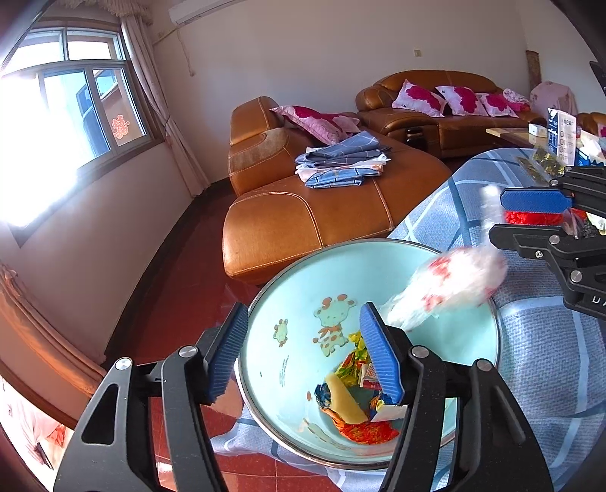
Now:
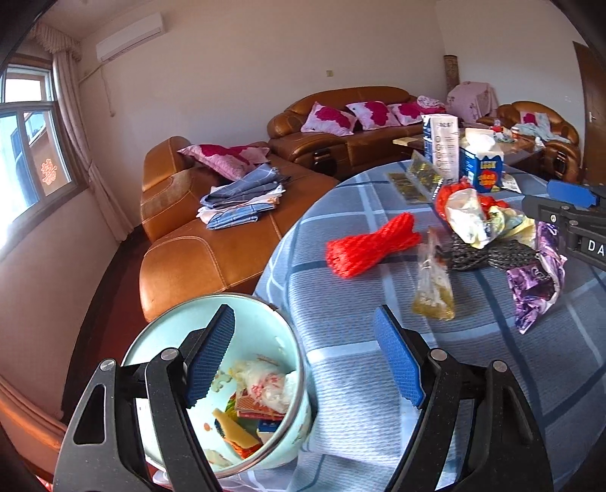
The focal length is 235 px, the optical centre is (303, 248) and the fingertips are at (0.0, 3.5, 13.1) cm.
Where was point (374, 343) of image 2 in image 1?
[559, 298]
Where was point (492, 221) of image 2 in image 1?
out of view
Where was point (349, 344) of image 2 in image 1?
[541, 298]
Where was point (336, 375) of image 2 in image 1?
[536, 325]
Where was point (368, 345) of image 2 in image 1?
[555, 300]
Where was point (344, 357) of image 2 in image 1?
[540, 309]
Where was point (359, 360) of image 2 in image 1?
[551, 312]
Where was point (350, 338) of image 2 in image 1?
[540, 292]
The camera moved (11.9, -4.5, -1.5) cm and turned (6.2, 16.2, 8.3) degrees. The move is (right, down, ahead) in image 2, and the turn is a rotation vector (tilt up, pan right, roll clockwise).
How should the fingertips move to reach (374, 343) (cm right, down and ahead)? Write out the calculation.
In image 1: (559, 298)
Lens distortion: too large to triangulate
Depth ≈ 16.1 cm
Right of the camera ≈ 5.3 cm
Down from the camera ≈ 7.2 cm
From the fingertips = (right, down, depth) − fingertips = (5.3, 7.2, 16.1) − (0.0, 3.5, 13.1) = (5.3, 3.7, 3.0) cm
If I closed now, would that point be between the fingertips? no
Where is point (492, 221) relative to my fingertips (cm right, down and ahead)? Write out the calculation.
In image 1: out of view, so can't triangulate
Depth ≈ 18.7 cm
Right of the camera ≈ 20.1 cm
Down from the camera ≈ -2.8 cm
From the fingertips = (right, down, depth) − fingertips = (20.1, -2.8, 18.7) − (0.0, 3.5, 13.1) = (20.1, -6.3, 5.6) cm
If I closed now, would that point be between the fingertips? no
